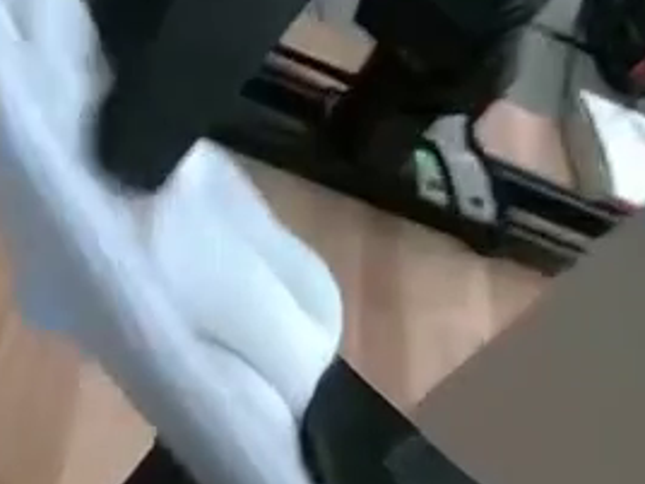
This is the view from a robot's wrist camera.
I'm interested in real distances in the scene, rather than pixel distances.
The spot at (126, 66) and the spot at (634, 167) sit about 59.3 centimetres from each other.
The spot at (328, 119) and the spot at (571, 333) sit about 24.1 centimetres from each other.
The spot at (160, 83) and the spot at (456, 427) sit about 29.0 centimetres from each other.
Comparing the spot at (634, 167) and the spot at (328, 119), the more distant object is the spot at (634, 167).
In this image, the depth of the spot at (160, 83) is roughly 8.4 centimetres.
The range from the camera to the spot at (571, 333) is 29.7 centimetres.
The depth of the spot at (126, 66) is 8.5 centimetres.
